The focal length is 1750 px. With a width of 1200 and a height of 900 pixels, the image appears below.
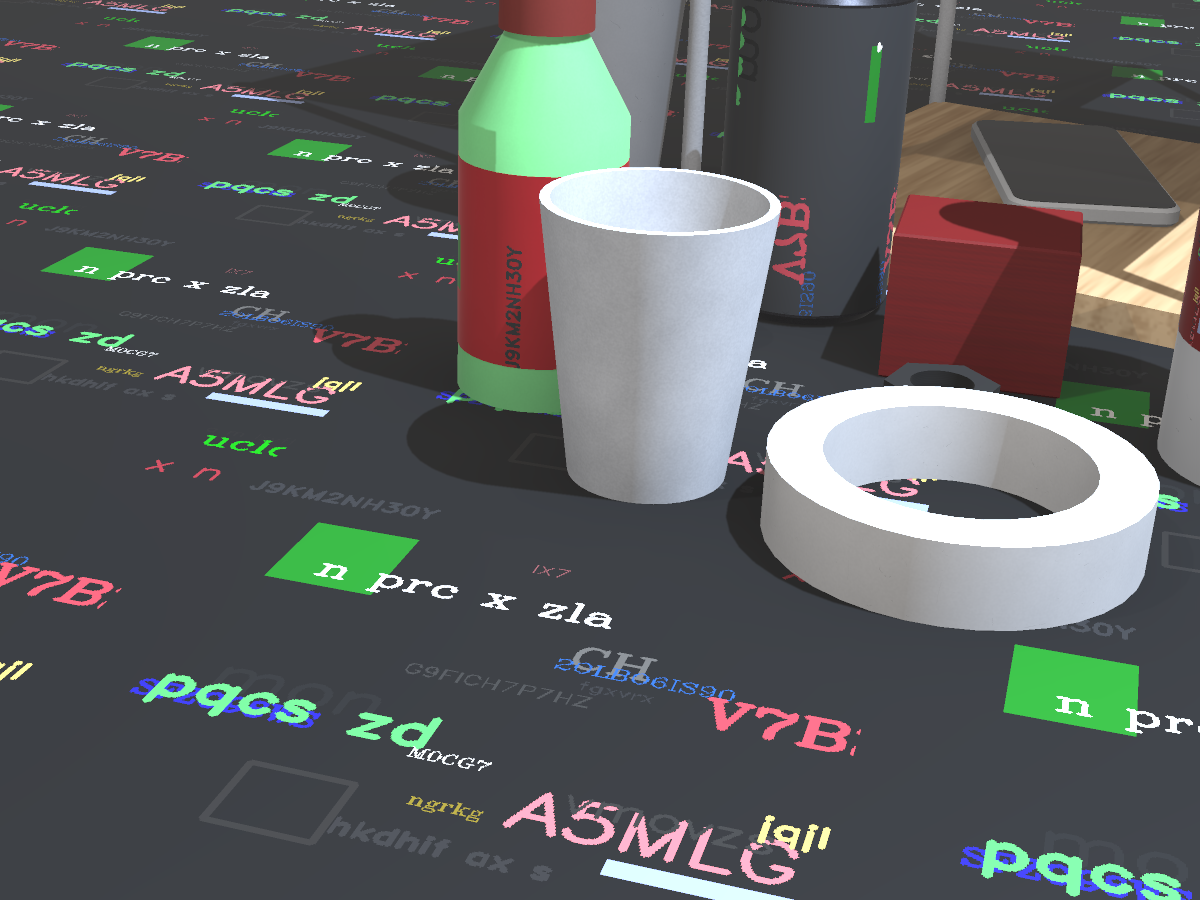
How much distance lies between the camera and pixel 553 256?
19.24 inches

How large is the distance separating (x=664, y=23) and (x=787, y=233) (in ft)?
0.391

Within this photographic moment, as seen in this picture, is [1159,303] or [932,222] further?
[1159,303]

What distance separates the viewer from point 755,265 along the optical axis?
0.484m

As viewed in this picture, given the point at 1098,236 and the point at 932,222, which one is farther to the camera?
the point at 1098,236

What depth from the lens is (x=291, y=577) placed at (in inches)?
18.15

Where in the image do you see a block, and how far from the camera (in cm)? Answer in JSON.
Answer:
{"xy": [983, 291], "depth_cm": 58.6}

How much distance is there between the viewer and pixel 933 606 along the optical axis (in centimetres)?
44.8

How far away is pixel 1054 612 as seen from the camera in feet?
1.475

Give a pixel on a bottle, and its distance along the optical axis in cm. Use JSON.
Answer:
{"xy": [504, 165], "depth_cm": 53.7}

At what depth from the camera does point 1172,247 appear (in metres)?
0.715

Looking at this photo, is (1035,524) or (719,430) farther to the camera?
(719,430)

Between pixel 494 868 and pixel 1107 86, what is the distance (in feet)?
2.739

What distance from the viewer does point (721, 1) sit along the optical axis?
4.197 feet

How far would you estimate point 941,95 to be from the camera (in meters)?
0.941

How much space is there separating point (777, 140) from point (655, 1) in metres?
0.102

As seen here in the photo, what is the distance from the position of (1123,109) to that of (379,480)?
641 mm

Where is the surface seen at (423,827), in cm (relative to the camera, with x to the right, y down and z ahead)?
(-3.7, 7.8, 36.5)

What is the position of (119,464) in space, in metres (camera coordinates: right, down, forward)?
(-0.143, 0.004, 0.521)
